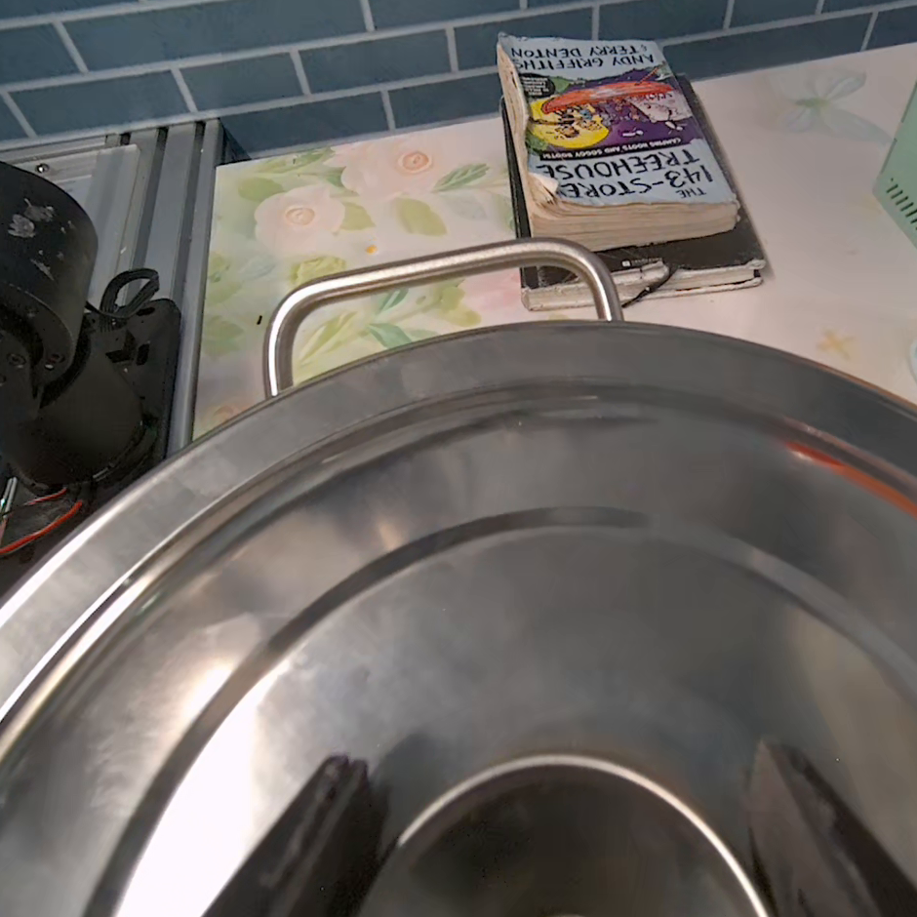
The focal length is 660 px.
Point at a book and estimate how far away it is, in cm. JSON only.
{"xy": [622, 176], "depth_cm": 42.7}
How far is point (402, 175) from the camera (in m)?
0.511
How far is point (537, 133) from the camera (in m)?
0.444
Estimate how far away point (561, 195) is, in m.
0.407
